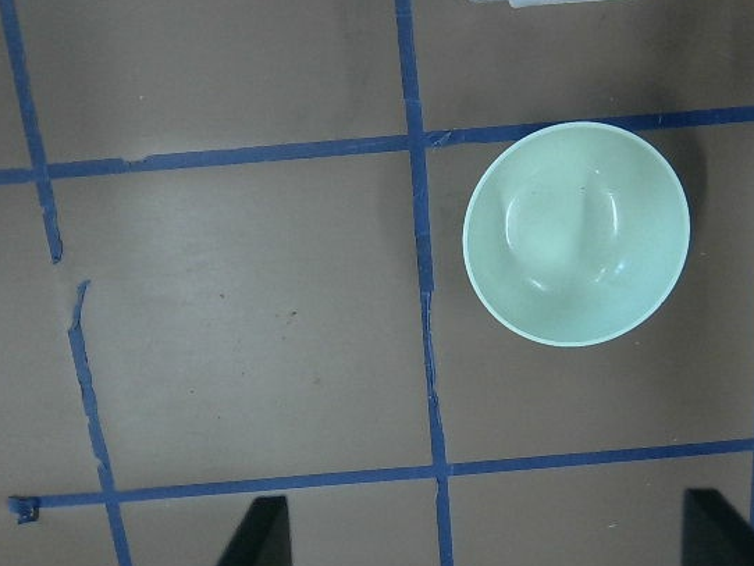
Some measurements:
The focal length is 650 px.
hand lateral shift for the green bowl seen at (578,228): Right: 8.5 centimeters.
axial distance tip to the green bowl seen at (578,228): 28.7 centimeters.
Up/down to aim the gripper at the green bowl seen at (578,228) (camera frame): Up.
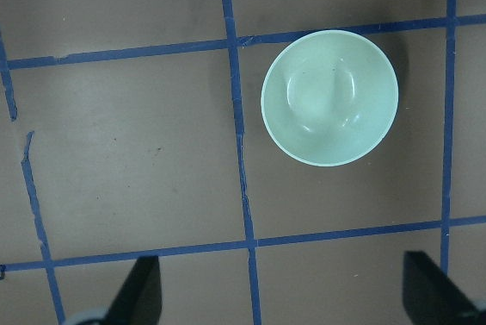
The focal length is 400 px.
hand lateral shift for the green bowl seen at (330,91): Right: 7.8 centimeters.
axial distance tip to the green bowl seen at (330,91): 29.4 centimeters.
Up/down to aim the gripper at the green bowl seen at (330,91) (camera frame): Up.
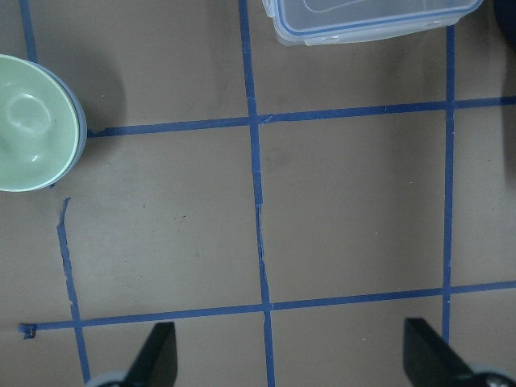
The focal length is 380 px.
hand lateral shift for the green bowl seen at (38,114): Left: 26.6 centimeters.
axial distance tip to the green bowl seen at (38,114): 28.0 centimeters.
Up/down to aim the gripper at the green bowl seen at (38,114) (camera frame): Up.
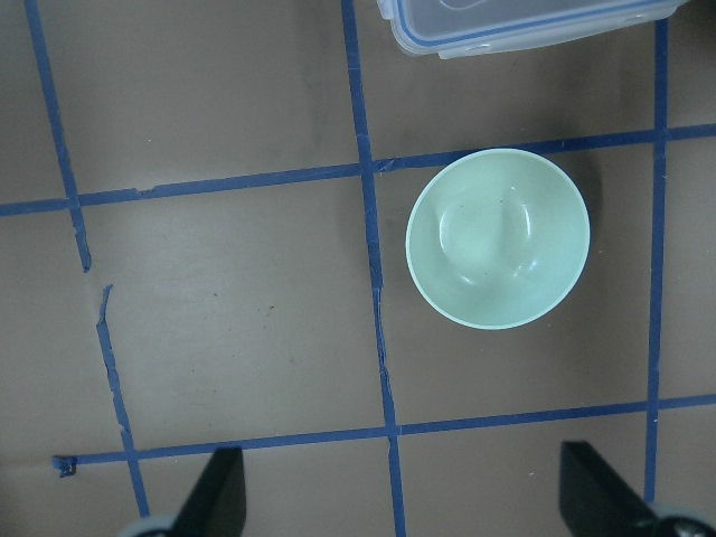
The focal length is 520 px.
hand lateral shift for the green bowl seen at (498,235): Right: 10.3 centimeters.
axial distance tip to the green bowl seen at (498,235): 28.6 centimeters.
Up/down to aim the gripper at the green bowl seen at (498,235) (camera frame): Up.
